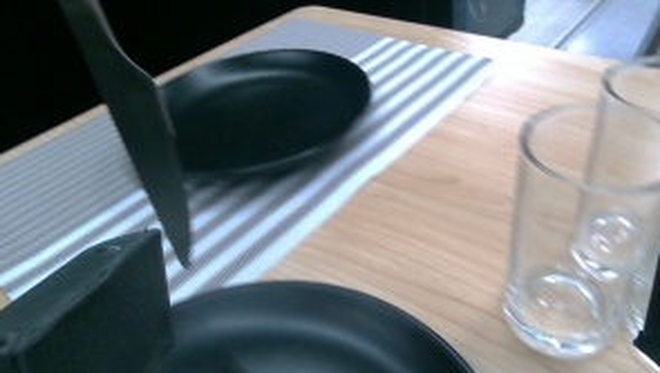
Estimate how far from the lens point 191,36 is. 1362mm
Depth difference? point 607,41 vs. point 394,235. 1619mm
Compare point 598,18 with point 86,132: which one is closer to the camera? point 86,132
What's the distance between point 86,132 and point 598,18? 2266mm
